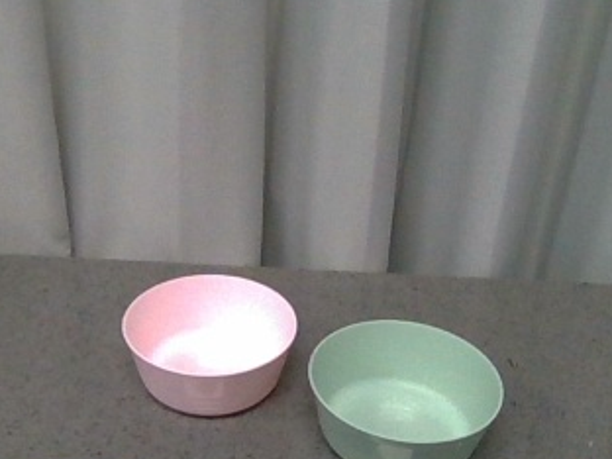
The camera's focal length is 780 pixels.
What depth would a depth sensor at the camera report for the surface at <93, 89>? Round it.
0.62m
Estimate how far from the lens the surface at <477, 46> is. Round it.
0.64m
What's the depth to the surface at <526, 456>? Round it.
0.50m
Could you tell me how far apart the surface at <399, 310> and the surface at <283, 428> really are? Round it.
0.18m
What depth does the camera see the surface at <283, 428> at? Round it.
0.51m
Please give distance of the surface at <510, 2> from the surface at <93, 89>. Round it.
0.33m
How far does the surface at <526, 456> sit from the surface at <214, 34>? Round it.
0.36m
